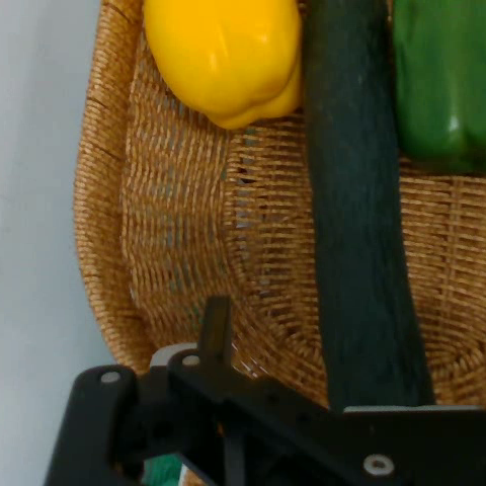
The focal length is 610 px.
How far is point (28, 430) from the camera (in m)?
0.36
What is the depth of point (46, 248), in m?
0.37
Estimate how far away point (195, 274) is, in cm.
31.1
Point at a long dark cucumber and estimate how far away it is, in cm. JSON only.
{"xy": [359, 252], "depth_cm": 21.5}
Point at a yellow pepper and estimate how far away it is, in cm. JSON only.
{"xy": [228, 55], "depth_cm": 26.5}
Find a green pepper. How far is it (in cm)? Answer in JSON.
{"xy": [476, 81], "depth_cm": 23.4}
